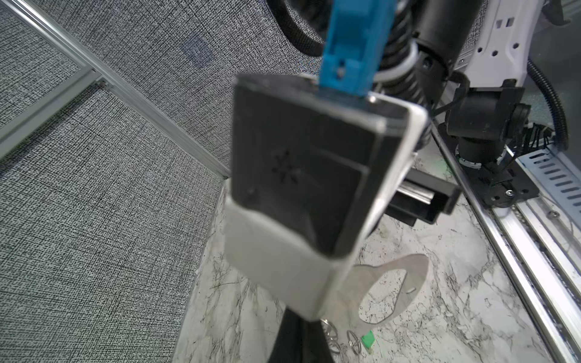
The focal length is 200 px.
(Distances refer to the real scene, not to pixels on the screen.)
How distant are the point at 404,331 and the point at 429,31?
36.2 cm

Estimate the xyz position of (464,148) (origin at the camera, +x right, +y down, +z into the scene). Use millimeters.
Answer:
(291, -63, 359)

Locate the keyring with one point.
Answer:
(354, 343)

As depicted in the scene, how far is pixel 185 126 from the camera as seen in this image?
0.721 metres

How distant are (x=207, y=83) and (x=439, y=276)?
70.6 cm

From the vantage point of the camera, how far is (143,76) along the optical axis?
1.931 feet

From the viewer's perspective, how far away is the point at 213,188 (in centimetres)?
81.9

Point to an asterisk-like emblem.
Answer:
(285, 170)

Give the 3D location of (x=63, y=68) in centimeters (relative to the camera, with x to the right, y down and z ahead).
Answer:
(-59.2, -27.8, 51.0)

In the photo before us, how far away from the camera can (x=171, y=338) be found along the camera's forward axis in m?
0.549

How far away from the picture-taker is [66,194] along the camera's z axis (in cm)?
45.7

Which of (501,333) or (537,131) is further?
(537,131)

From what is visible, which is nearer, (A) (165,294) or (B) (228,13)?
(B) (228,13)

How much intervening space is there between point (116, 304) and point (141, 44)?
2.000 ft

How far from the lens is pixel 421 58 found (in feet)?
0.358

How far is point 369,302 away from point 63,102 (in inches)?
30.75

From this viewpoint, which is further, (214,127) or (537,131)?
(214,127)

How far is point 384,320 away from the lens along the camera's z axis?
0.330m

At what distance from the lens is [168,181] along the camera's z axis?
67.1cm
